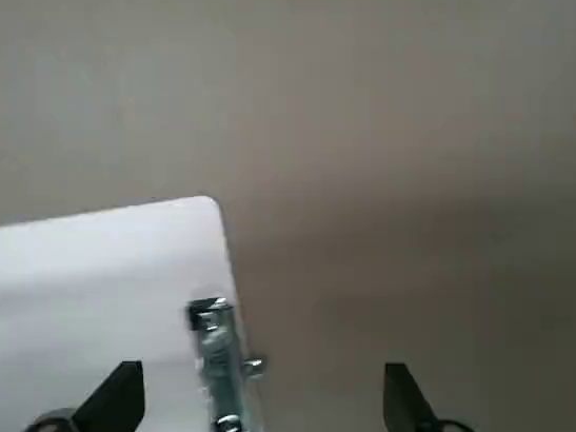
1. Need to align with the clip: what's my horizontal and vertical correction?
Needs 3.7 centimetres left and 4.6 centimetres down to point at the clip.
2. how far do I still have to push forward to be even with the clip
Looks like 9.5 centimetres.
